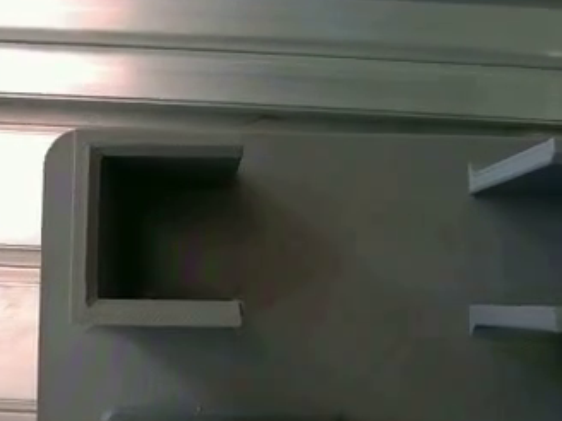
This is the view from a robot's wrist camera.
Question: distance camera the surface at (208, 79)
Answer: 18.2 centimetres.

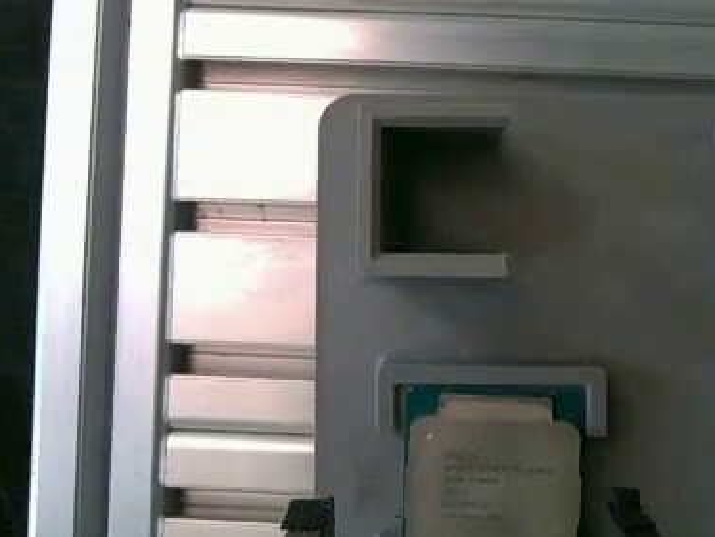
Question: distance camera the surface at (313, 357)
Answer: 21.8 centimetres.

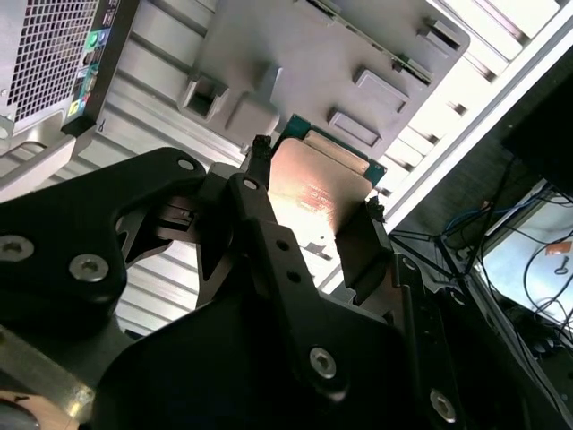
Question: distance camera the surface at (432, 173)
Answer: 41.0 centimetres.

